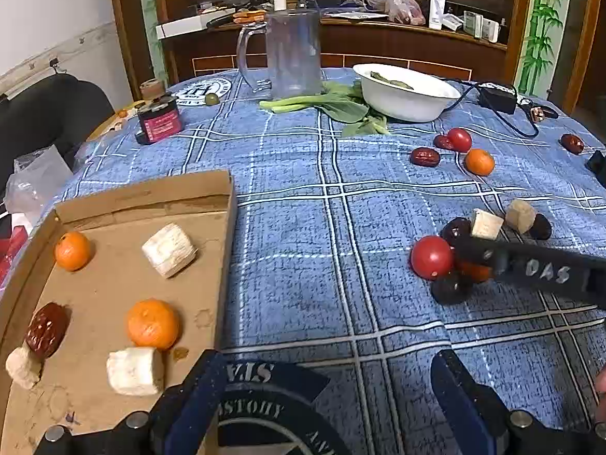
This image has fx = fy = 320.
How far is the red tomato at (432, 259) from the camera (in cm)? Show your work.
Actual size ≈ 2.8 cm
Opposite edges: (421, 238), (440, 275)
Size in pixels = √((440 − 421)² + (275 − 238)²) = 42 px
Distance from the camera = focal length × actual size / size in pixels = 320 × 2.8 / 42 = 21.3 cm
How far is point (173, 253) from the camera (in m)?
0.199
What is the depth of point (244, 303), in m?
0.206
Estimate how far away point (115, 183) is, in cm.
29.0
